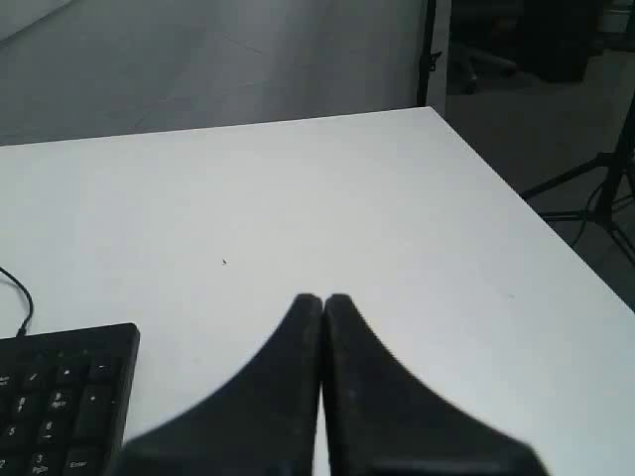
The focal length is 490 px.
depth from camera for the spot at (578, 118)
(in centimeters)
245.4 cm, roughly.
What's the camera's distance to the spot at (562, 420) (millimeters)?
Roughly 290 mm from the viewpoint.
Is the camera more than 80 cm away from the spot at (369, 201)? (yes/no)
no
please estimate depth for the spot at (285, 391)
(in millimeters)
It's roughly 72 mm from the lens.
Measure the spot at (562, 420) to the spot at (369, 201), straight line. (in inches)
It's about 10.4 in.
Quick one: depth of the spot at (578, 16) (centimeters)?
Maybe 268.9 cm.
